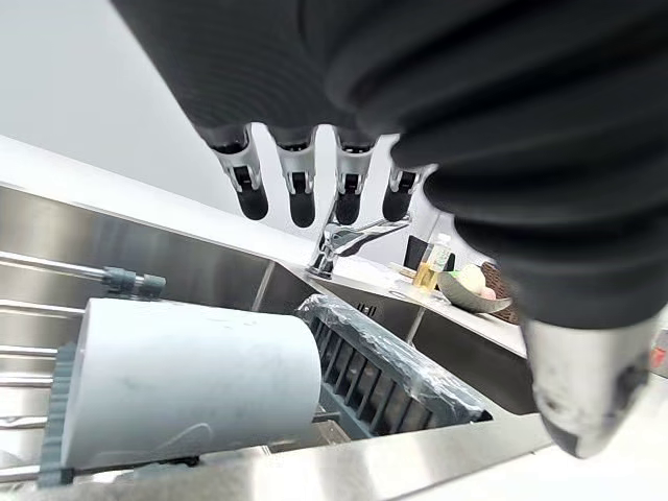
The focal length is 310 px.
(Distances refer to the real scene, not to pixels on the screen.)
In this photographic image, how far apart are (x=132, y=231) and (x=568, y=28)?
0.40 m

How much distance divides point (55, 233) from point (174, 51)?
13.08 inches

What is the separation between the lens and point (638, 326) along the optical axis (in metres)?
0.06

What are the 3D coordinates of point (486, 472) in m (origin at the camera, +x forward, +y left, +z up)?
(0.106, -0.049, -0.072)

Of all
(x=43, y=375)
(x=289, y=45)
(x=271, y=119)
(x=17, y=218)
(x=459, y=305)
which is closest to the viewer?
(x=289, y=45)

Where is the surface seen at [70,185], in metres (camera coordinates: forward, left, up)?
(0.478, 0.412, 0.111)

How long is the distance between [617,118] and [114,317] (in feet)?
0.42

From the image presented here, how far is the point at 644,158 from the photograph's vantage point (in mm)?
44

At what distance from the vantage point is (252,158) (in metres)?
0.16

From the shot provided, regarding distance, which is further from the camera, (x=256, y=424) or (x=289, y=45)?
(x=256, y=424)

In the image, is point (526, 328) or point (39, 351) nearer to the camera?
point (526, 328)

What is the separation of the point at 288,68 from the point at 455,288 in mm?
917

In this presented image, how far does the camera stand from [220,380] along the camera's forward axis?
10.5 cm

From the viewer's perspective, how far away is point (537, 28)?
0.04 m

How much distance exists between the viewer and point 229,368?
0.354ft

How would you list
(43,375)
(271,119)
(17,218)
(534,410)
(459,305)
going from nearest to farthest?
(271,119) → (43,375) → (17,218) → (534,410) → (459,305)

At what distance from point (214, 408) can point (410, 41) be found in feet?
0.37

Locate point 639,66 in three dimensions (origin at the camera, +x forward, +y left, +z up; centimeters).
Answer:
(3.7, -3.5, 2.3)

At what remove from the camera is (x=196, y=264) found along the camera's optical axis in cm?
39.3

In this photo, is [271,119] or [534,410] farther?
[534,410]

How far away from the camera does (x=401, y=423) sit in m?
0.17

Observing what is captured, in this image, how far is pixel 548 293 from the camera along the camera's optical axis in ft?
0.20
